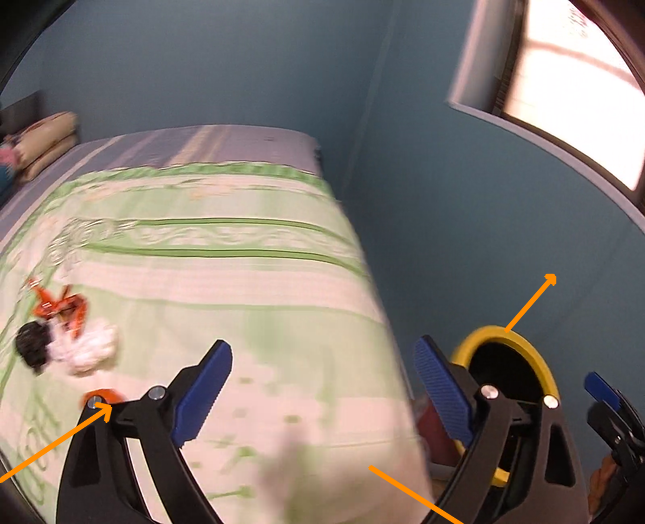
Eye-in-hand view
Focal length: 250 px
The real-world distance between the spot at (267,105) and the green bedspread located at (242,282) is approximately 133.1 centimetres.
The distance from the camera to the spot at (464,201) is 60.6 centimetres.
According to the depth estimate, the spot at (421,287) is 81.2 centimetres from the camera.
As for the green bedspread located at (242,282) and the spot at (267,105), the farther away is the spot at (267,105).
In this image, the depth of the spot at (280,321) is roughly 29.8 centimetres.
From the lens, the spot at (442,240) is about 70.4 centimetres away.
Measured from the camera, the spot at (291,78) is 108.2 centimetres away.
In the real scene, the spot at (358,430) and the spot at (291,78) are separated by 155.9 centimetres, point to point.
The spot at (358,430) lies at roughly 21.5 centimetres from the camera.
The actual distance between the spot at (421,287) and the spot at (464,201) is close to 33.2 centimetres.
